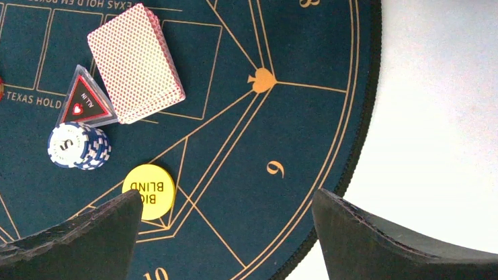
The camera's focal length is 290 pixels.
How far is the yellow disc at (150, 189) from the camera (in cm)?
26.4
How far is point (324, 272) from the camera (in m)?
0.235
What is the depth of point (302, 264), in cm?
23.9
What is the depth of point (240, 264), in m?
0.246
